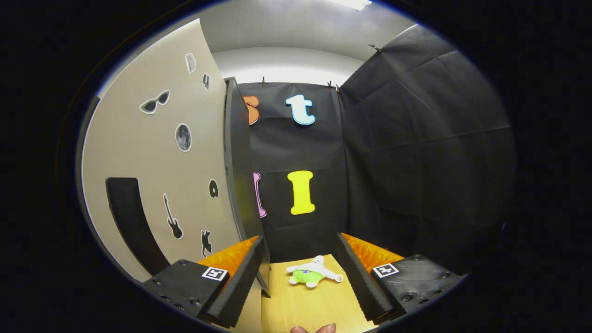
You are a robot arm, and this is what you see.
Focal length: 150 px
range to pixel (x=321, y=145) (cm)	97.0
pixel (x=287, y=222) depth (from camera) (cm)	86.6
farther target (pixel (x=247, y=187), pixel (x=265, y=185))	pixel (x=265, y=185)
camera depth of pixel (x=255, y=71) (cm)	89.4
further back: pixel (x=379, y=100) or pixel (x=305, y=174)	pixel (x=305, y=174)
